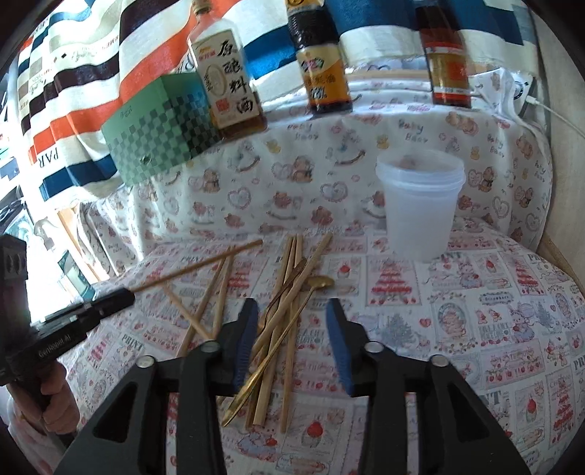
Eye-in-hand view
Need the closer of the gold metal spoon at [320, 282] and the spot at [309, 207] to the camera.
gold metal spoon at [320, 282]
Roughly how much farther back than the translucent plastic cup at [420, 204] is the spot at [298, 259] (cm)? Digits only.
8.5
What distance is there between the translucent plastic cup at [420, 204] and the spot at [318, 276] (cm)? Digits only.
12.7
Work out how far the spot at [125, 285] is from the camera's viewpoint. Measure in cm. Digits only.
32.2
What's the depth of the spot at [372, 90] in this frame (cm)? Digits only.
27.9
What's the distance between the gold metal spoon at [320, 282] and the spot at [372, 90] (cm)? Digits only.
30.9
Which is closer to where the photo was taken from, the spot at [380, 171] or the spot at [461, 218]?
spot at [380, 171]
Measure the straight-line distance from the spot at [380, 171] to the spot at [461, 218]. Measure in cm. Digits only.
17.5
